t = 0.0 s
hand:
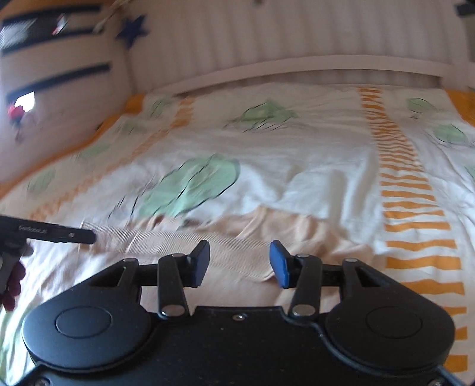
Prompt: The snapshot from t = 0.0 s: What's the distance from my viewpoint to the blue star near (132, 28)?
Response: Around 97.9 cm.

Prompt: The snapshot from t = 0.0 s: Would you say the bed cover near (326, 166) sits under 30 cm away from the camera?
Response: No.

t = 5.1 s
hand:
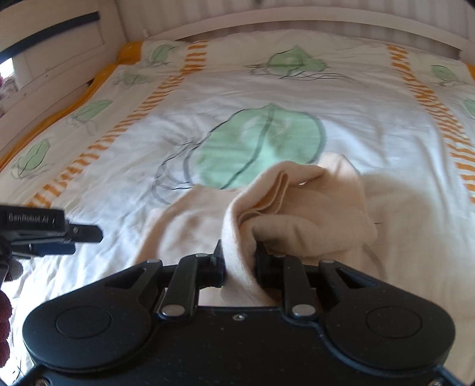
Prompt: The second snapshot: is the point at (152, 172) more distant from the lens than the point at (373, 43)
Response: No.

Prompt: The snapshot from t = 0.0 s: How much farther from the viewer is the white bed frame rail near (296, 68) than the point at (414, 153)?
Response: Around 48.2 cm.

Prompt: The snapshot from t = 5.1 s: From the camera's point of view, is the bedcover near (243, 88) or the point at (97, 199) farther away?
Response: The bedcover near (243, 88).

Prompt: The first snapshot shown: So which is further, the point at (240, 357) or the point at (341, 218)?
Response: The point at (341, 218).

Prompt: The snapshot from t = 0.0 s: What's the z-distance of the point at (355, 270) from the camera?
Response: Around 7.9 cm.

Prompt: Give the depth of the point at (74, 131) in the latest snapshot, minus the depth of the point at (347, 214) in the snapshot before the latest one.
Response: 27.3 cm.

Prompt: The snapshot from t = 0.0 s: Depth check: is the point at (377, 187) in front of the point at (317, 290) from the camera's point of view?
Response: No.

